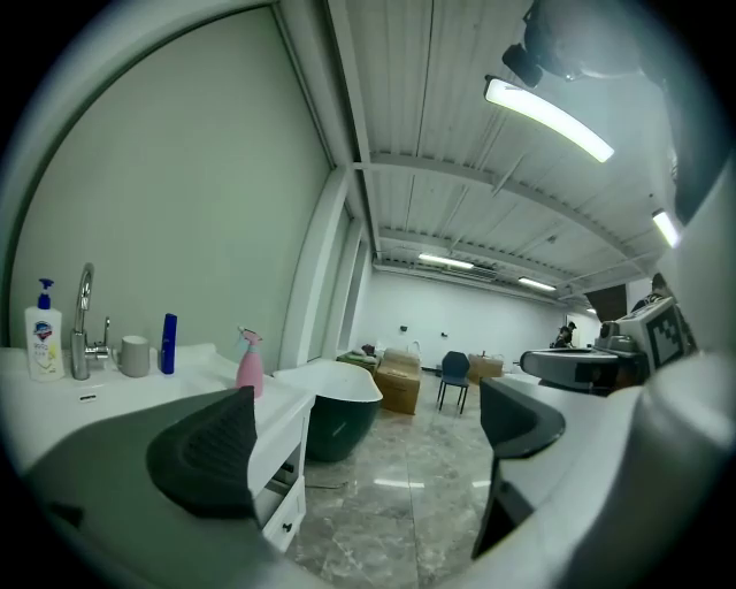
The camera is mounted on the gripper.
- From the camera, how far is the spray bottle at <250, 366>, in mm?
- 407 millimeters
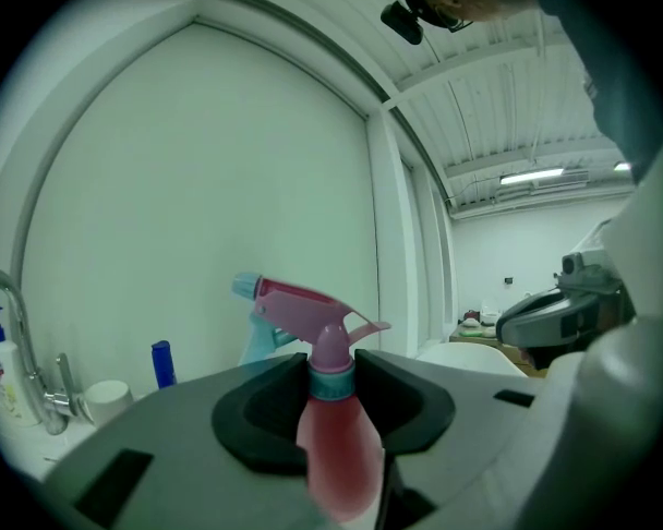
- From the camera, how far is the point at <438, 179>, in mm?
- 2362 millimeters
